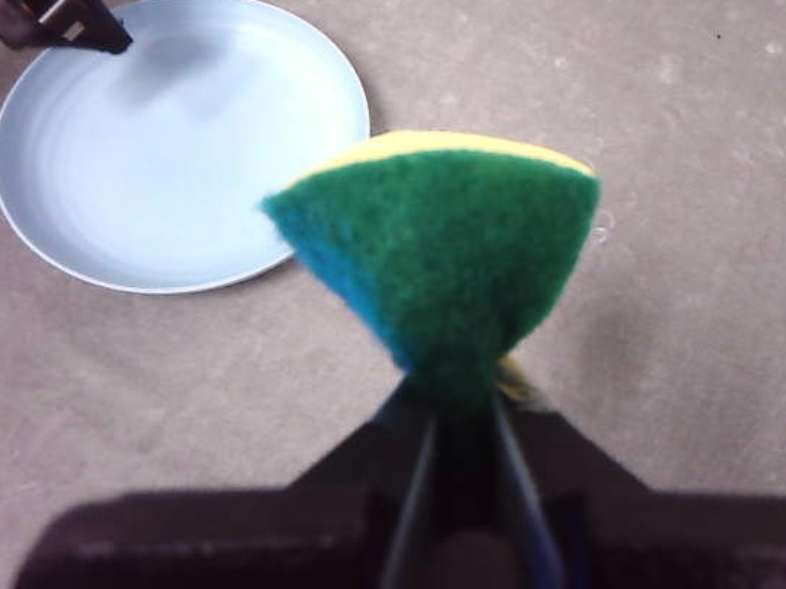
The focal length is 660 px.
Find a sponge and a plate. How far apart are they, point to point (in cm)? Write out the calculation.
Sponge: at (446, 235), depth ≈ 10.4 cm
Plate: at (139, 158), depth ≈ 37.8 cm
Gap in the image plane ≈ 18.9 cm
Depth gap = 37.8 - 10.4 = 27.4 cm
Distance = √(gap in the image plane² + depth gap²) = √(18.9² + 27.4²) = 33.3 cm
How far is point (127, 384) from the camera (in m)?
0.329
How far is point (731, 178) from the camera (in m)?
0.424
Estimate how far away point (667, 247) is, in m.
0.396
